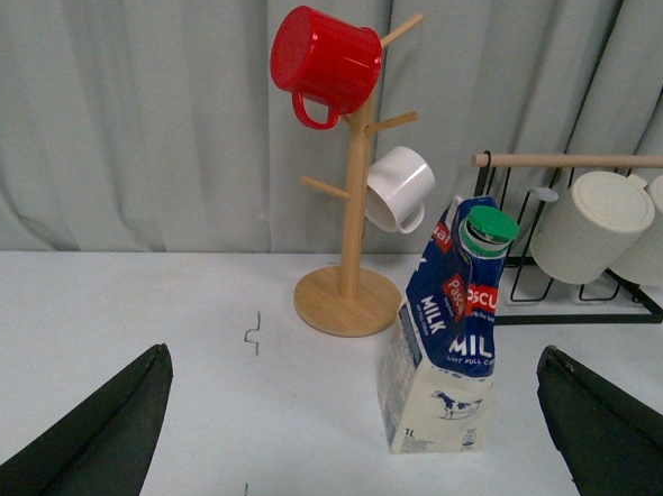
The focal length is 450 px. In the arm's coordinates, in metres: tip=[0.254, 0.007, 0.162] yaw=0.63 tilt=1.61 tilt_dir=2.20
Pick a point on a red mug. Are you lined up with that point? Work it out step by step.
Red mug: at (326, 60)
Going straight down, the gripper lands: below the picture
Offset right in the picture ≈ 0.005 m
Offset up in the picture ≈ 0.297 m
Picture right, in the arm's axes = (cos(yaw), sin(yaw)) = (cos(0.63), sin(0.63)) = (0.808, 0.589)
Picture up, in the arm's axes = (-sin(yaw), cos(yaw)) = (-0.589, 0.808)
Move = offset right × picture right + offset up × picture up = 0.005 × (0.808, 0.589) + 0.297 × (-0.589, 0.808) = (-0.171, 0.243) m
Goal = tip + move = (0.254, 0.007) + (-0.171, 0.243) = (0.083, 0.250) m
Distance to move = √((-0.171)² + 0.243²) = 0.297 m
Lined up (within 0.02 m)? 0.297 ≥ 0.02, so no
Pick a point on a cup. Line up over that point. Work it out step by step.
Cup: at (401, 180)
Going straight down, the gripper lands: below the picture
Offset right in the picture ≈ 0.092 m
Offset up in the picture ≈ 0.365 m
Picture right, in the arm's axes = (cos(yaw), sin(yaw)) = (cos(0.63), sin(0.63)) = (0.808, 0.589)
Picture up, in the arm's axes = (-sin(yaw), cos(yaw)) = (-0.589, 0.808)
Move = offset right × picture right + offset up × picture up = 0.092 × (0.808, 0.589) + 0.365 × (-0.589, 0.808) = (-0.141, 0.349) m
Goal = tip + move = (0.254, 0.007) + (-0.141, 0.349) = (0.113, 0.356) m
Distance to move = √((-0.141)² + 0.349²) = 0.376 m
Lined up before moving (within 0.02 m)? 0.376 ≥ 0.02, so no
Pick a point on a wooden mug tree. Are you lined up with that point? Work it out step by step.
Wooden mug tree: at (348, 301)
Going straight down, the gripper lands: below the picture
Offset right in the picture ≈ 0.049 m
Offset up in the picture ≈ 0.357 m
Picture right, in the arm's axes = (cos(yaw), sin(yaw)) = (cos(0.63), sin(0.63)) = (0.808, 0.589)
Picture up, in the arm's axes = (-sin(yaw), cos(yaw)) = (-0.589, 0.808)
Move = offset right × picture right + offset up × picture up = 0.049 × (0.808, 0.589) + 0.357 × (-0.589, 0.808) = (-0.171, 0.317) m
Goal = tip + move = (0.254, 0.007) + (-0.171, 0.317) = (0.083, 0.324) m
Distance to move = √((-0.171)² + 0.317²) = 0.360 m
Lined up (within 0.02 m)? 0.360 ≥ 0.02, so no
